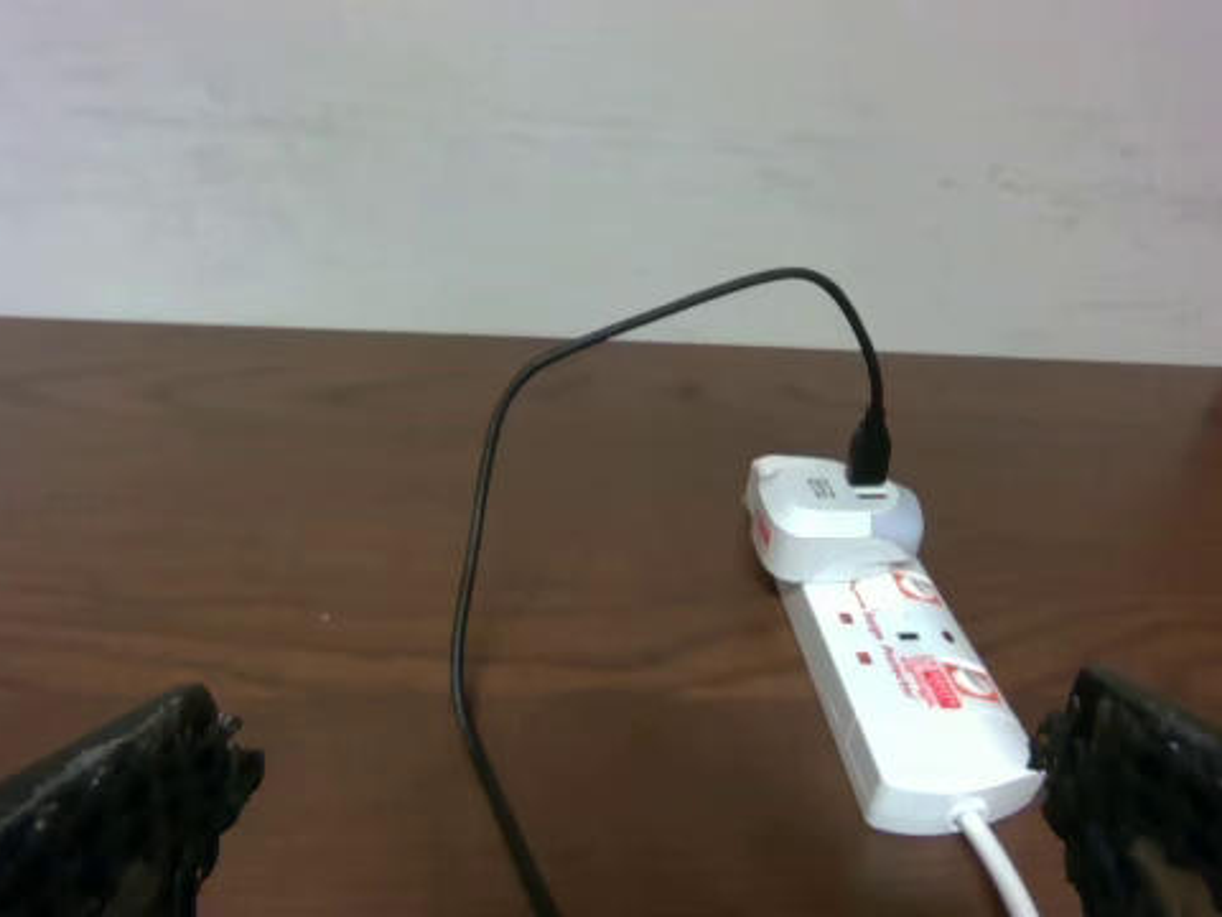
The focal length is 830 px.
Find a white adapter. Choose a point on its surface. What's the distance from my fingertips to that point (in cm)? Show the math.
Where the fingertips would meet: at (621, 757), depth ≈ 9.5 cm
White adapter: at (927, 729), depth ≈ 28.5 cm
Forward = object depth − fingertip depth = 28.5 − 9.5 = 19.0 cm
Right of the fingertips ≈ 10.6 cm
Down from the fingertips ≈ 6.1 cm
Distance = √(forward² + right² + down²) = √(19.0² + 10.6² + 6.1²) = 22.6 cm
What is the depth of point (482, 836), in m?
0.26
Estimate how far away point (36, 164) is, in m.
0.53
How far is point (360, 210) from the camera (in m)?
0.56
